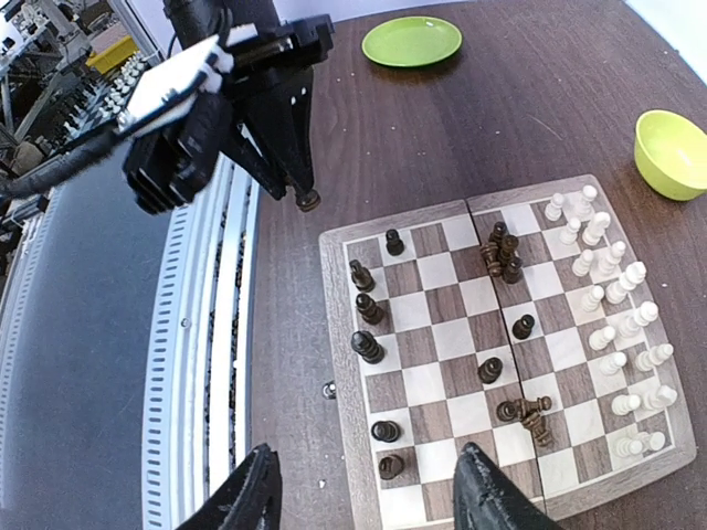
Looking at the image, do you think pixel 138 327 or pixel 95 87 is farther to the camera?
pixel 95 87

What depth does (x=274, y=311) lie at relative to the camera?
359mm

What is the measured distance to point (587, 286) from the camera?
278mm

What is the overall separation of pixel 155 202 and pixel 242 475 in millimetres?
100

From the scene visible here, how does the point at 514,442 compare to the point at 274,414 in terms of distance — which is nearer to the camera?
the point at 514,442

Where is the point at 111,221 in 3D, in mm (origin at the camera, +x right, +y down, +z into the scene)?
(-373, -61, 479)

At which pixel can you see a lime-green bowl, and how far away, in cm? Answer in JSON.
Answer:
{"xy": [671, 149], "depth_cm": 32.4}

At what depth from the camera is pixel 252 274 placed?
0.39 metres

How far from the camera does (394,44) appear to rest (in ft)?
1.69

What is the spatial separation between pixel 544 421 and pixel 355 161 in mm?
330

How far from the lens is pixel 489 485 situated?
0.224 ft

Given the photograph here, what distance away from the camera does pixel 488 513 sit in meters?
0.06

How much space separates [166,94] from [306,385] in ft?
0.88

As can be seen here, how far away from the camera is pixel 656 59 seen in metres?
0.41

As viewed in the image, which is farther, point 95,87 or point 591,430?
point 95,87

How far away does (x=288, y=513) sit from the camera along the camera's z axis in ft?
0.88

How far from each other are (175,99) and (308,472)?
0.29 m

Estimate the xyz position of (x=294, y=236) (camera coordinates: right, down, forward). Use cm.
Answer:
(-6.9, -2.7, 39.4)
